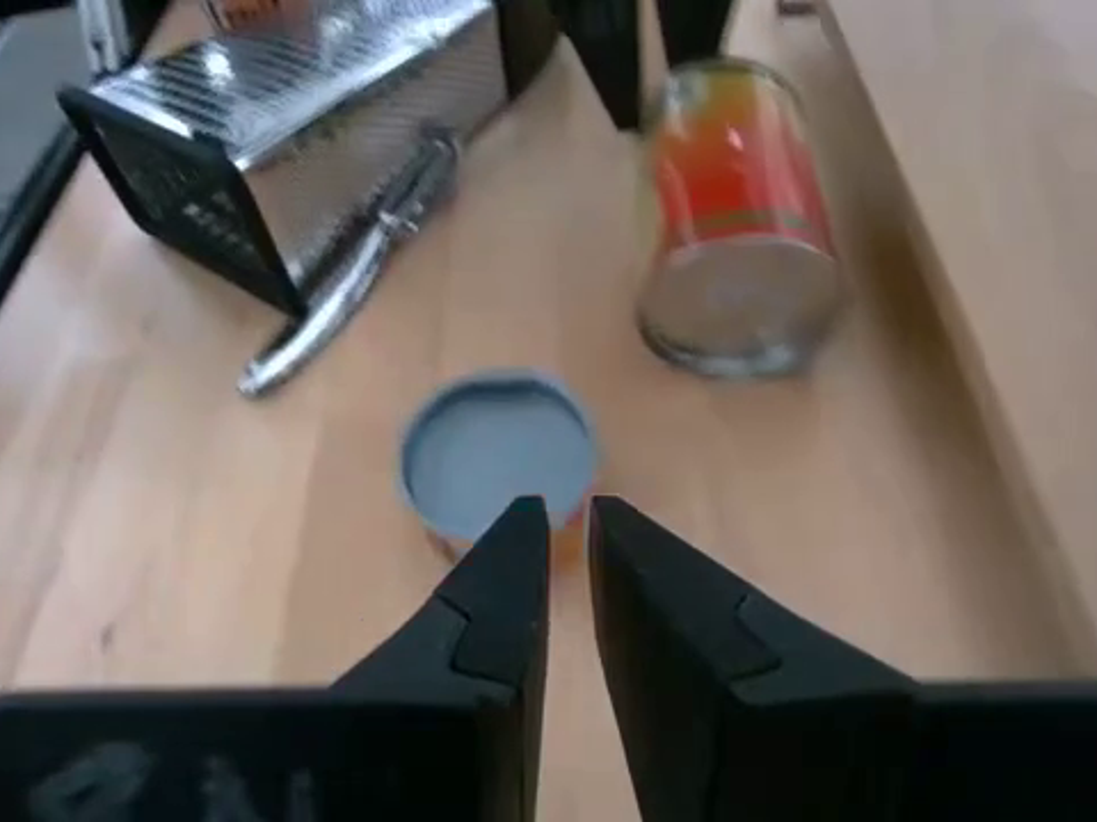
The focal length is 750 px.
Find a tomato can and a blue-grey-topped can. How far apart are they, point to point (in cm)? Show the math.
Tomato can: at (741, 295), depth: about 24.4 cm
Blue-grey-topped can: at (497, 434), depth: about 24.4 cm
Difference in the image plane: about 9.2 cm
Depth difference = 24.4 - 24.4 = 0.0 cm
Total distance = sqrt(difference in the image plane^2 + depth difference^2) = sqrt(9.2^2 + 0.0^2) = 9.2 cm
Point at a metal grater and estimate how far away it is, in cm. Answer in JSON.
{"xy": [252, 133], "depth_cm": 28.9}
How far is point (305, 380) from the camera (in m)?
0.308
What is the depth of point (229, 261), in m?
0.331
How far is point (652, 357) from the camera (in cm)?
28.6
